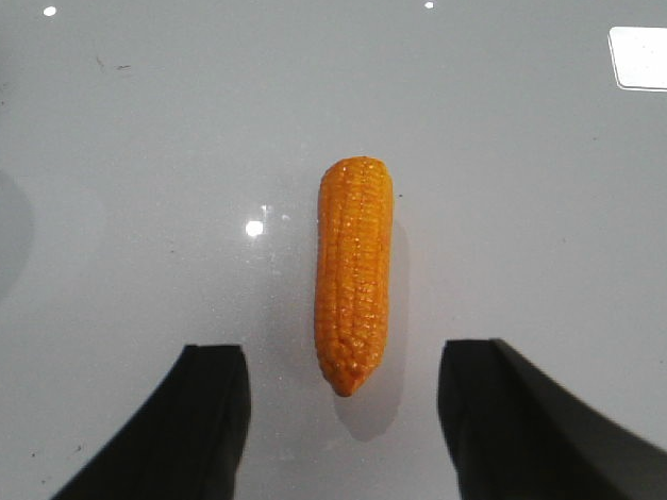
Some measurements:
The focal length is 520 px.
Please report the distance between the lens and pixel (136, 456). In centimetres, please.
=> 7.6
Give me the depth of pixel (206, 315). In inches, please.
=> 12.0
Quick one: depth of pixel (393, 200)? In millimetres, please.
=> 304
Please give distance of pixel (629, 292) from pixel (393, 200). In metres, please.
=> 0.142
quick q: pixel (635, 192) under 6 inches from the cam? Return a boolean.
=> False
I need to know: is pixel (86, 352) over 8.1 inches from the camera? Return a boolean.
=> True
